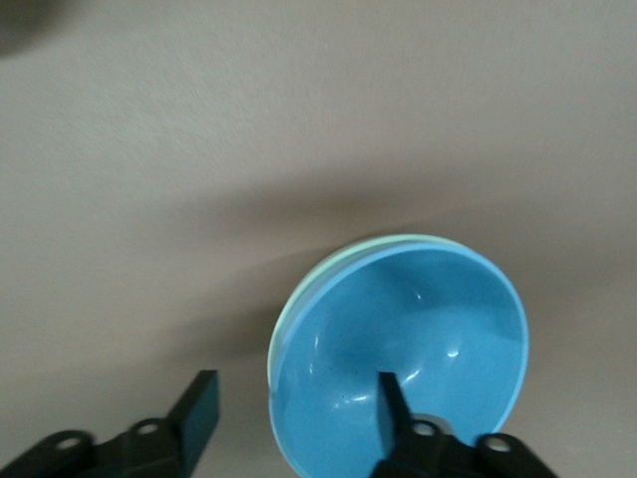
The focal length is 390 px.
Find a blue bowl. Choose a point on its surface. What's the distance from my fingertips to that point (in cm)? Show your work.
Where the fingertips would meet: pixel (297, 389), depth ≈ 16.4 cm
Blue bowl: pixel (418, 348), depth ≈ 23.5 cm
Forward = object depth − fingertip depth = 23.5 − 16.4 = 7.1 cm
Right of the fingertips ≈ 7.0 cm
Down from the fingertips ≈ 0.2 cm
Straight-line distance = √(forward² + right² + down²) = √(7.1² + 7.0² + 0.2²) = 10.0 cm
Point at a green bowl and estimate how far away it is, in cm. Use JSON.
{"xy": [287, 310], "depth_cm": 19.1}
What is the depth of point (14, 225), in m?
0.202
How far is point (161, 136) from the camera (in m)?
0.202
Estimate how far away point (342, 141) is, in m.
0.216
